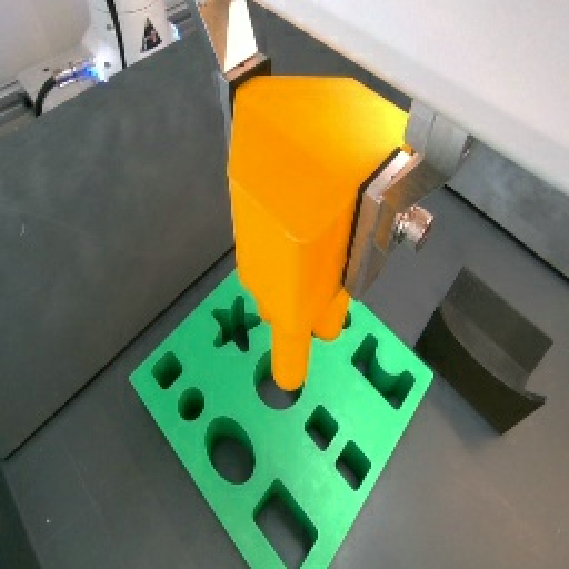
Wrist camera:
Estimate the distance between the camera and the green board at (212, 401). No need to be exact. Reply in plain English.
Answer: It's 346 mm away.
For this image, determine the depth of the point at (296, 198). No need to be exact. Reply in plain English.
Answer: Approximately 108 mm.
farther from camera: the point at (396, 30) than the point at (312, 134)? Write 1 for yes and 0 for no.
Answer: 0
